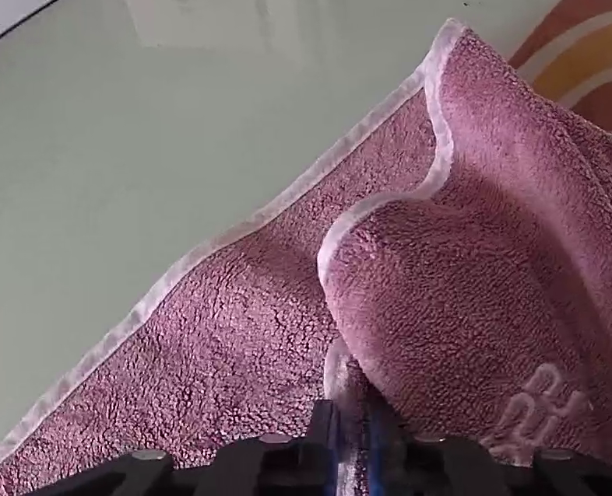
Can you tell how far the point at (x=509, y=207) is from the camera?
7.4 inches
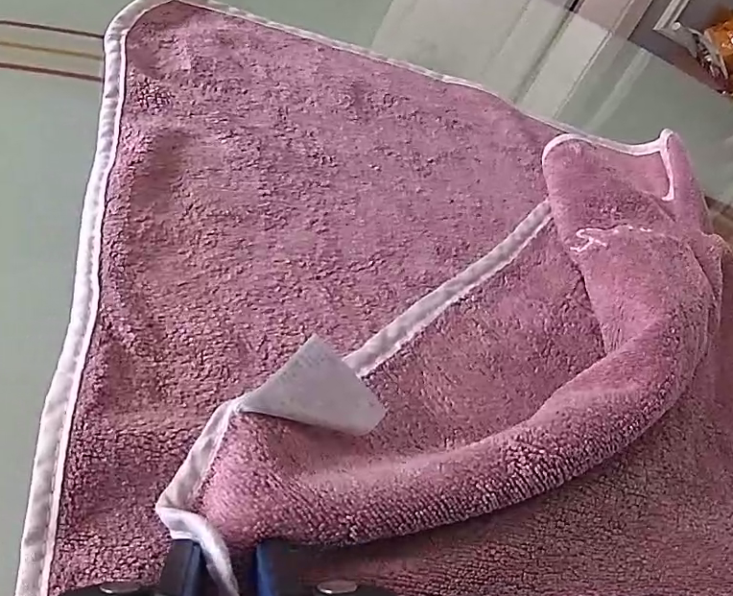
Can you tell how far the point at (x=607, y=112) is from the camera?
19.5 inches
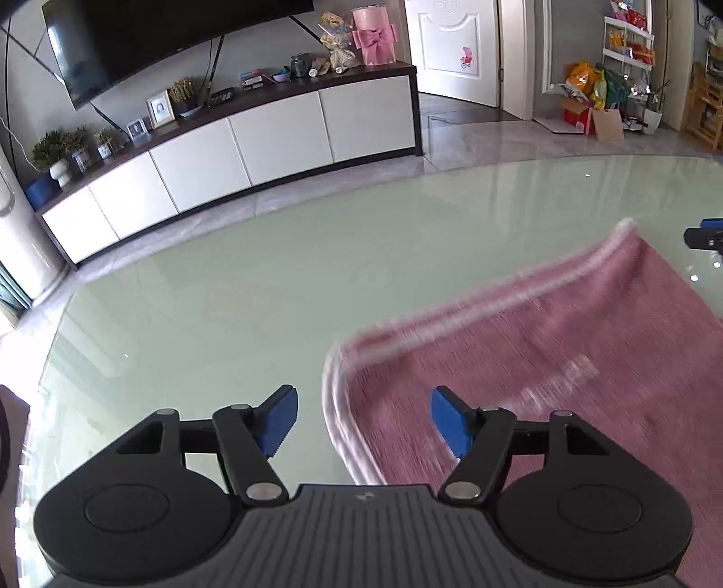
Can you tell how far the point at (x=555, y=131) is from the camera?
60.3 inches
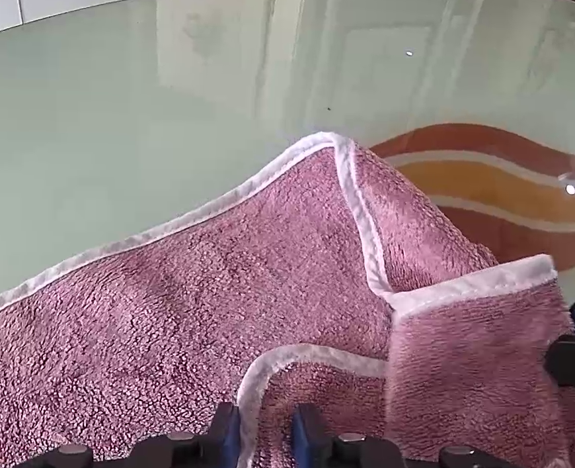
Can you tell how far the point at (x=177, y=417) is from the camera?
6.0 inches
